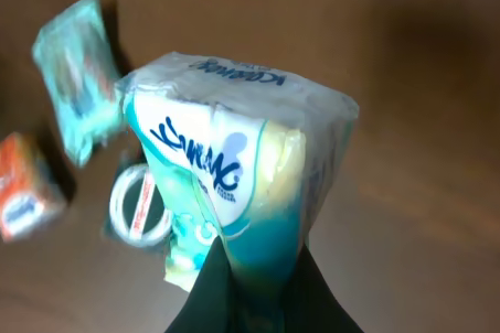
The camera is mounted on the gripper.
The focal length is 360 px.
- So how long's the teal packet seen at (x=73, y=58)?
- 0.118 m
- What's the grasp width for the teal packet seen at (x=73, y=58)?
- 0.058 m
